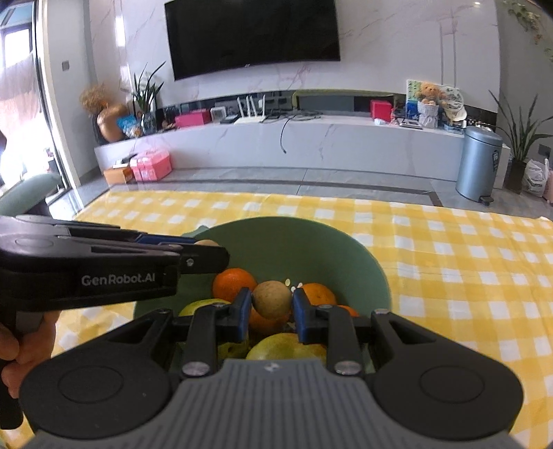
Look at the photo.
green bowl (x, y) = x=301, y=242
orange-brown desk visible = No
